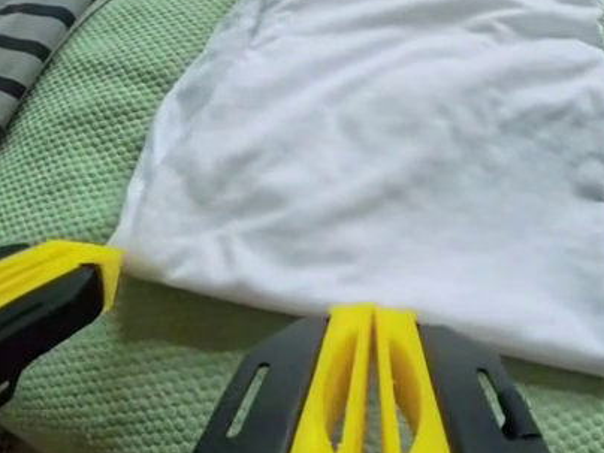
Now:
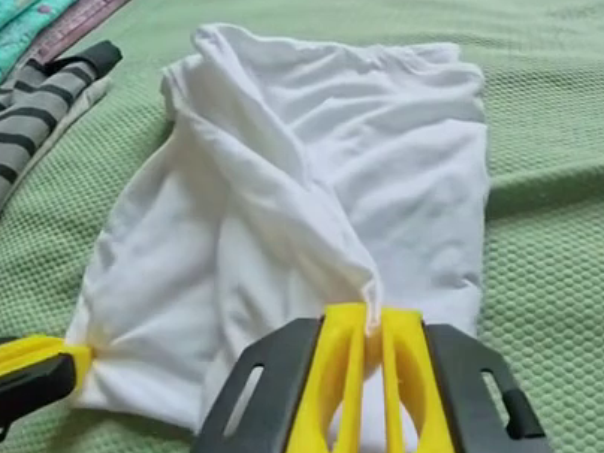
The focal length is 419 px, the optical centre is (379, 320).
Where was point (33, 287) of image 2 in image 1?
[91, 145]
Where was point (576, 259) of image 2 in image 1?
out of view
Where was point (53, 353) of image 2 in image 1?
moved
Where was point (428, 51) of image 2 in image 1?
out of view
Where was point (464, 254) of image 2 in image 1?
out of view
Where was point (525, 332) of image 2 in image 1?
out of view
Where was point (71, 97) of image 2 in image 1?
out of view
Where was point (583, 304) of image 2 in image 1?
out of view
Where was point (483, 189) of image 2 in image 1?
out of view
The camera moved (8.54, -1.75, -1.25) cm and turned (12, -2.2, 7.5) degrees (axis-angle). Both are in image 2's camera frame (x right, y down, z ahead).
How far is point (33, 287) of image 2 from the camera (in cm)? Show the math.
Match in image 1: (91, 145)
Lens distortion: too large to triangulate
Depth ≈ 27.5 cm
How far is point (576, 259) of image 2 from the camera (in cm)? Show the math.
Match in image 1: out of view, so can't triangulate
Depth ≈ 26.9 cm
